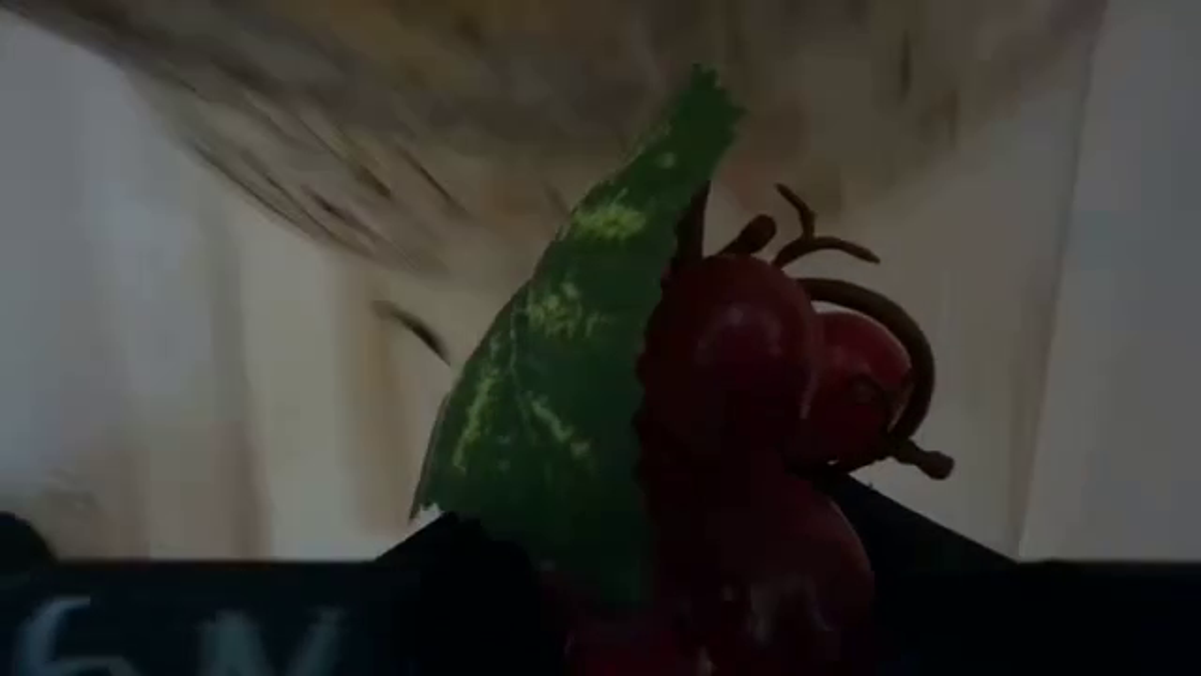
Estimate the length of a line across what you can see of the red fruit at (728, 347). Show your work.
Physical span ~ 2.6 cm
Edge pixels: (718, 256), (740, 448)
Span in the image = sqrt((740 - 718)**2 + (448 - 256)**2) = 193 px
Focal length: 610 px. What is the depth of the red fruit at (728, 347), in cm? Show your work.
Distance from the camera = focal length * physical span / span in the image = 610 * 2.6 / 193 = 8.2 cm
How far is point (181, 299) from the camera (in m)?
0.229
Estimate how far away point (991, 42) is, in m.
0.145
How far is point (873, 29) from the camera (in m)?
0.148
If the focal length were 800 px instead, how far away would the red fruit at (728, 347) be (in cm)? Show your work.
Distance from the camera = focal length * physical span / span in the image = 800 * 2.6 / 193 = 10.8 cm
